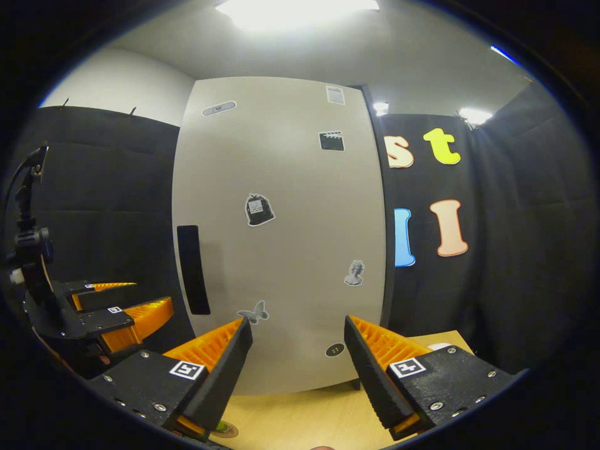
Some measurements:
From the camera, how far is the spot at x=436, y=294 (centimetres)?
77.0 centimetres
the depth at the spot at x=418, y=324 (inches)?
30.0 inches
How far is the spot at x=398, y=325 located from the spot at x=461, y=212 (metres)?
0.741 metres
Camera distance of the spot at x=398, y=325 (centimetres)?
79.4 centimetres
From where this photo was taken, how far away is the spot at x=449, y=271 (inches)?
30.4 inches
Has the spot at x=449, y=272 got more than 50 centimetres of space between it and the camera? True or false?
true
